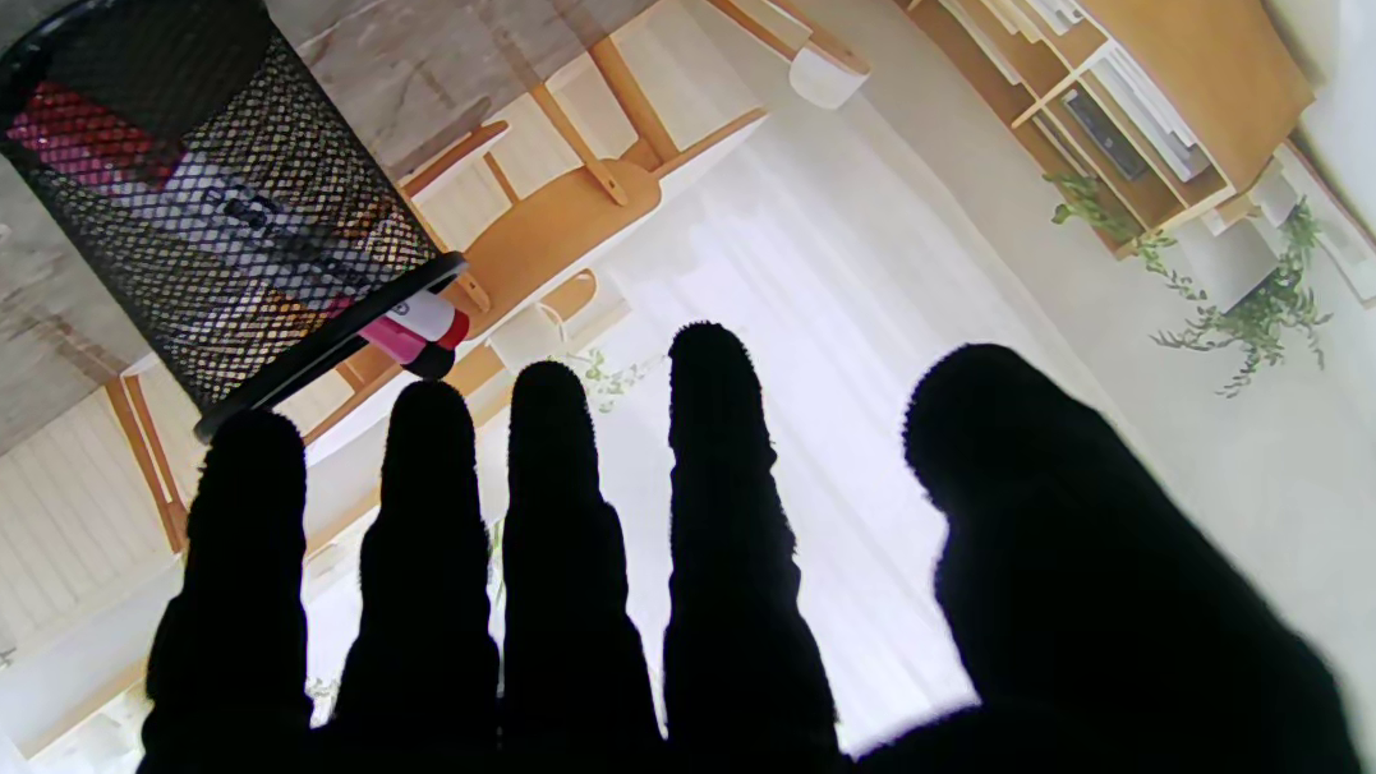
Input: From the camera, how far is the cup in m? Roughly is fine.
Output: 0.18
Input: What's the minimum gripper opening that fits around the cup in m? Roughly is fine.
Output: 0.10
